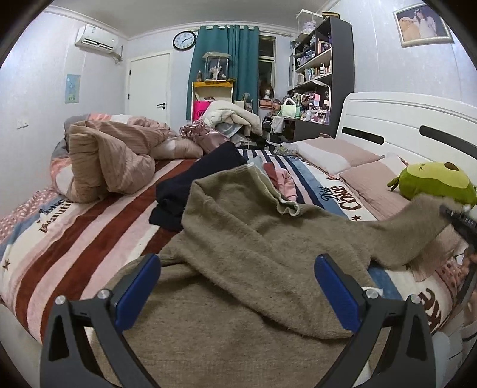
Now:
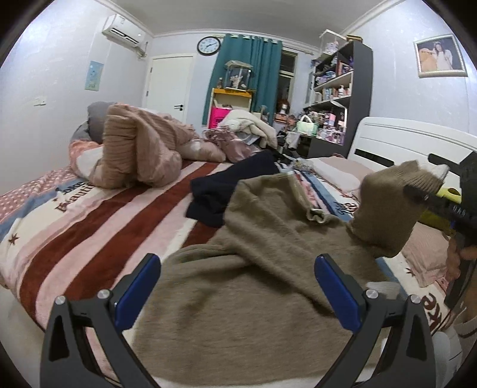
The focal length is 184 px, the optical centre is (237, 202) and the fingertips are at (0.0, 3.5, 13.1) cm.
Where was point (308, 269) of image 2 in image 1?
[263, 277]
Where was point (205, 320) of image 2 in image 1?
[148, 332]
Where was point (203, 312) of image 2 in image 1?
[147, 324]
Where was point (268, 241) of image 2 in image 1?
[216, 248]
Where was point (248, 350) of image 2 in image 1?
[183, 366]
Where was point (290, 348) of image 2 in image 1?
[227, 369]
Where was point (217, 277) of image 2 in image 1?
[164, 288]
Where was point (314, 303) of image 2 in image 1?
[264, 319]
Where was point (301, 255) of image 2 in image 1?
[255, 261]
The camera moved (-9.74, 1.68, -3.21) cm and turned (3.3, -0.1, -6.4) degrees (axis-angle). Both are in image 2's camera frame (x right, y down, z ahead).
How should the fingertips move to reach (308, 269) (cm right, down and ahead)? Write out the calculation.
Match in image 1: (263, 277)
Lens distortion: too large to triangulate
Depth by eye: about 29.1 cm
Right of the camera: about 12.4 cm
Down from the camera: about 11.8 cm
From the fingertips = (right, down, depth) - fingertips = (12.4, 11.8, 29.1) - (0.0, 3.5, 13.1) = (12.4, 8.3, 16.0) cm
Would the fingertips close on that exact spot? no
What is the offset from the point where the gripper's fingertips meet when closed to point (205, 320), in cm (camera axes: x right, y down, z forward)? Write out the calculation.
Match in image 1: (148, 332)
Lens distortion: too large to triangulate
Depth by eye: about 20.3 cm
Right of the camera: about -4.2 cm
Down from the camera: about 15.5 cm
From the fingertips = (right, down, depth) - fingertips = (-4.2, 15.5, 20.3) - (0.0, 3.5, 13.1) = (-4.2, 12.0, 7.2) cm
Would the fingertips close on that exact spot? no
